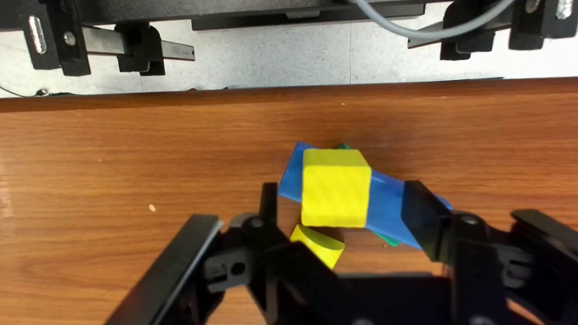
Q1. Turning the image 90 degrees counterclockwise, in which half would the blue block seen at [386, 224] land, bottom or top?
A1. top

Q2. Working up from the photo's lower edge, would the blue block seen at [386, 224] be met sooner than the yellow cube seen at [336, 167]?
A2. yes

